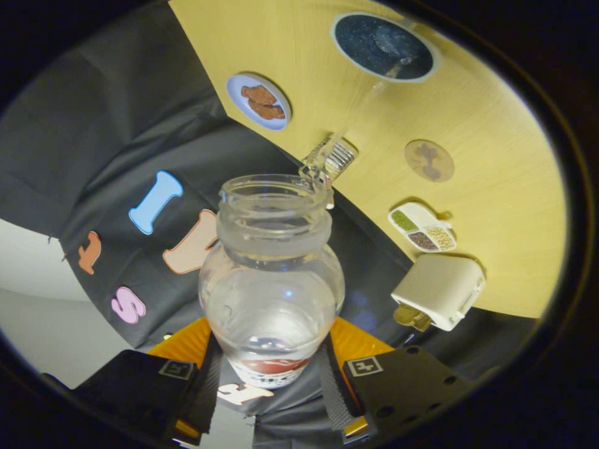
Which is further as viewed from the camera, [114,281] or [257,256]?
[114,281]

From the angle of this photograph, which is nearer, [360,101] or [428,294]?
[360,101]

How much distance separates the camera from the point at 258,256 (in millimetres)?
70

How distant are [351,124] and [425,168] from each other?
0.466 ft

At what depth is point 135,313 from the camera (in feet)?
2.02

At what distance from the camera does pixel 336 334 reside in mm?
100

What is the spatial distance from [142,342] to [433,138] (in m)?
1.27

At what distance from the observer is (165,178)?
661mm

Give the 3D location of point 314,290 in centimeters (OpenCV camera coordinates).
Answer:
(0.7, 3.0, 7.8)

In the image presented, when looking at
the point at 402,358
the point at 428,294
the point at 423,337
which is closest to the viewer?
the point at 402,358

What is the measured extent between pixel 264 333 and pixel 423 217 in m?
0.38

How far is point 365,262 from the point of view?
691mm

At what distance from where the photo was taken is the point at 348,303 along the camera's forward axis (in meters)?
0.68

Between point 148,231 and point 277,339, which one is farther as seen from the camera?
point 148,231

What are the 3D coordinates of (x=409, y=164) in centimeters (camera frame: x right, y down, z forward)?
(17.6, -10.8, 27.7)

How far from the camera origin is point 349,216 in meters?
0.70

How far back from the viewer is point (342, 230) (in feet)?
2.28

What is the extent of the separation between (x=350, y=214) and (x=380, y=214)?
207mm

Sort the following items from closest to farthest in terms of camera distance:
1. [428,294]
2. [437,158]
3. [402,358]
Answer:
[402,358]
[437,158]
[428,294]

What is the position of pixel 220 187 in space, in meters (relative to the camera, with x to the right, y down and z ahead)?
(-0.274, -0.153, 0.672)

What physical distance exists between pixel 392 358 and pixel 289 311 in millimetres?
56

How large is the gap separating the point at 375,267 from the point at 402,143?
1.823 feet

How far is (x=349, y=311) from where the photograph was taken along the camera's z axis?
2.203ft
